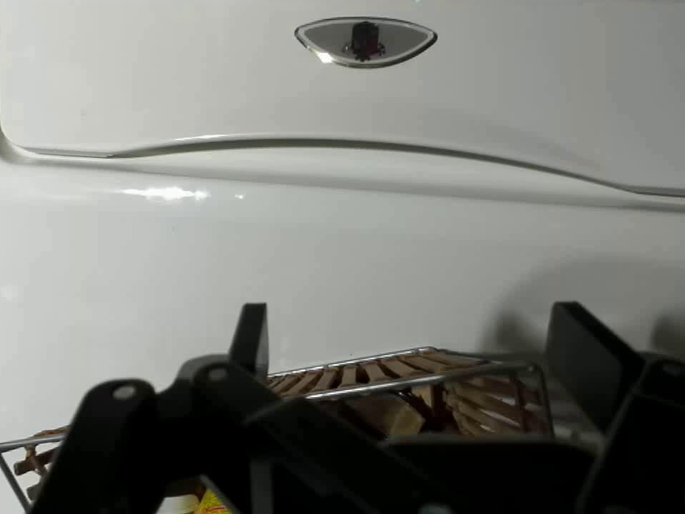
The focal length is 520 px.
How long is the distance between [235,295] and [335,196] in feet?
0.342

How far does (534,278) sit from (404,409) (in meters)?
0.123

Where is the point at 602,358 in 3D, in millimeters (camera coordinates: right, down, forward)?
(64, 25, 133)

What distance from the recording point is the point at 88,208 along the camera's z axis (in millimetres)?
355

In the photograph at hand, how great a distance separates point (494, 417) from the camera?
13.11 inches

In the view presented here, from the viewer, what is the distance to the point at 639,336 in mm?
353

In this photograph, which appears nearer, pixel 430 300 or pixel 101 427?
pixel 101 427

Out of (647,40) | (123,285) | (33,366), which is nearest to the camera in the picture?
(647,40)

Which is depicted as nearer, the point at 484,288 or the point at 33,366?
the point at 484,288

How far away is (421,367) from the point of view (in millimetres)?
358

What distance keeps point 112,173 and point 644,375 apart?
0.321 meters

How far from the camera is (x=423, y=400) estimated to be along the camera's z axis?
1.205 feet

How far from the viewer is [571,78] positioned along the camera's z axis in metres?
0.313

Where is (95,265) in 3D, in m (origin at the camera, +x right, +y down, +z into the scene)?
(-0.180, 0.007, 0.373)

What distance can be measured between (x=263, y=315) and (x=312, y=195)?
19.6 centimetres

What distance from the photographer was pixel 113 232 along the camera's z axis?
0.361m

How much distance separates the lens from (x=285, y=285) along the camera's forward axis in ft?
1.194

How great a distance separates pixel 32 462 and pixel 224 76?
280 millimetres

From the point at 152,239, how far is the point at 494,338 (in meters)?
0.246

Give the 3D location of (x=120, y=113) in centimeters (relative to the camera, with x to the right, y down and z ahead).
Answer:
(-14.6, -9.4, 33.5)

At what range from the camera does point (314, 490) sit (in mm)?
81

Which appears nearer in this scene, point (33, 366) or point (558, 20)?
point (558, 20)

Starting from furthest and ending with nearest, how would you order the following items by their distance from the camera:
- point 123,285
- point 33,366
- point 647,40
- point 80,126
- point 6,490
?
point 6,490
point 33,366
point 123,285
point 80,126
point 647,40
